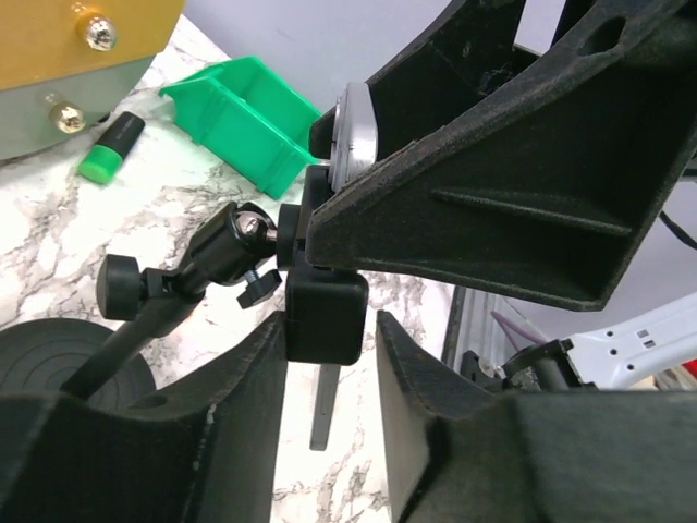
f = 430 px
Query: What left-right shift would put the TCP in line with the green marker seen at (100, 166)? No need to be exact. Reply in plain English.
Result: Relative to the jaws, the side-to-side position of the green marker seen at (100, 166) is 21 centimeters left.
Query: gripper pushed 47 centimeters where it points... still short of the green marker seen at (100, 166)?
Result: no
